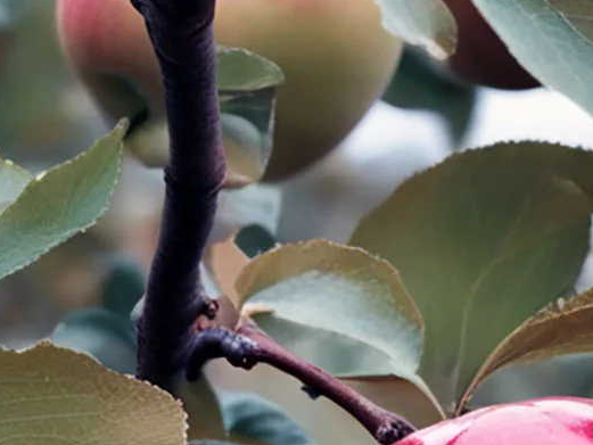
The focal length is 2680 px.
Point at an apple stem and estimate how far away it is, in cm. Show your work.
Position in the image: (299, 369)
Endpoints: (197, 334), (413, 433)
Apparent size = √((413 - 197)² + (433 - 334)²) = 238 px
Physical size ≈ 4.2 cm
Distance from the camera = focal length · physical size / apparent size = 2680 · 4.2 / 238 = 47.3 cm
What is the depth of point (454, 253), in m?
0.521
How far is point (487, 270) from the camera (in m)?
0.518
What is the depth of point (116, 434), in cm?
43.6
